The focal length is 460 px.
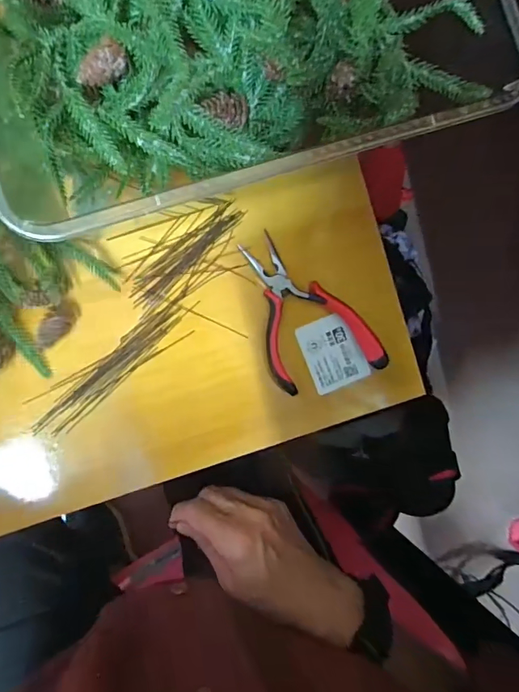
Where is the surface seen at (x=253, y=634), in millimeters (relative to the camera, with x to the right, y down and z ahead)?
(-7, 188, 325)

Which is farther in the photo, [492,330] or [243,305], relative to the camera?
[492,330]

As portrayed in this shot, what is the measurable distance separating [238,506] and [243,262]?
0.636ft

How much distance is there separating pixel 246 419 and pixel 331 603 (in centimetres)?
14.2

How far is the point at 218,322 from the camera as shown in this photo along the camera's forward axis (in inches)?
14.79

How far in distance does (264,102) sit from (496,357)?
75.7 centimetres

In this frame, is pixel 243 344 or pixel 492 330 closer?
pixel 243 344

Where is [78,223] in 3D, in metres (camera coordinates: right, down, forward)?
(-0.087, -0.059, 0.206)

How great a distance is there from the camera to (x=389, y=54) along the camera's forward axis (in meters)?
0.309

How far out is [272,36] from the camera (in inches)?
9.98

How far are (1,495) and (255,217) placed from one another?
30.2 cm

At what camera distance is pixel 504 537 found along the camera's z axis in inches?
40.84

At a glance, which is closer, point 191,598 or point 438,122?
point 438,122

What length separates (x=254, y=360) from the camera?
0.385 metres

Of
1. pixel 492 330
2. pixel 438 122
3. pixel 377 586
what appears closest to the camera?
pixel 438 122

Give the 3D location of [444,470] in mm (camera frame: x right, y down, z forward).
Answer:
(262, 175, 723)

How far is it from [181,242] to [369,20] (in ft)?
0.642

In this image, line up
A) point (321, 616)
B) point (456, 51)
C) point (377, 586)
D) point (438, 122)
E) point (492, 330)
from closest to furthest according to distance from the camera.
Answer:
1. point (438, 122)
2. point (321, 616)
3. point (377, 586)
4. point (456, 51)
5. point (492, 330)

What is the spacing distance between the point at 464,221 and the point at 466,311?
173 mm

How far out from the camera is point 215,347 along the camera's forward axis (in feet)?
1.240

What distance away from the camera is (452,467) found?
2.372 ft

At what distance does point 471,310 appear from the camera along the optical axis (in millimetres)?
931

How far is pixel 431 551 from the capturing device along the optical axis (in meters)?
1.030
